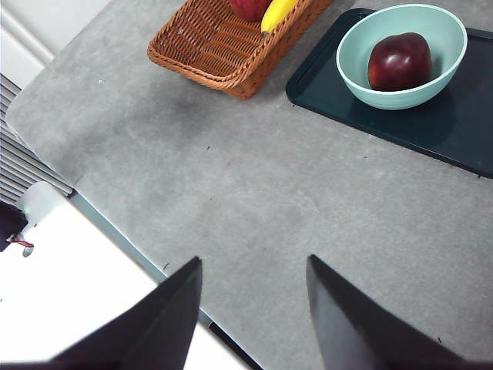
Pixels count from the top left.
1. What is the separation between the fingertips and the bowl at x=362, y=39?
Approximately 34.9 centimeters.
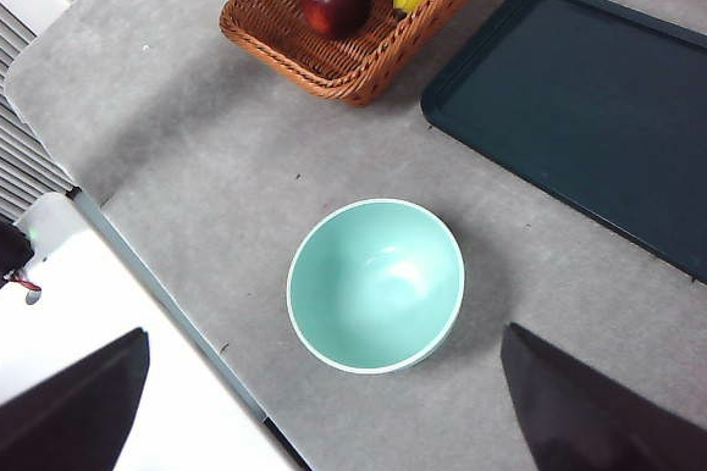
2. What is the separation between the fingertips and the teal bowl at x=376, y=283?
Approximately 28.9 centimeters.
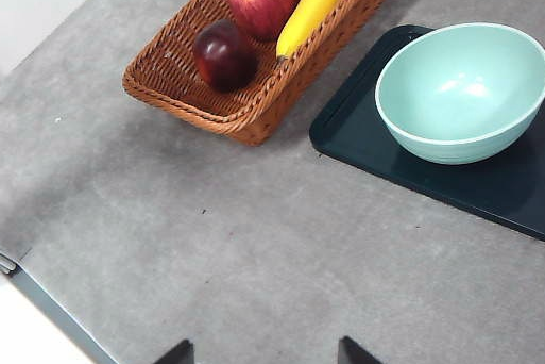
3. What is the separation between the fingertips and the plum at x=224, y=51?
Approximately 42.0 centimeters.
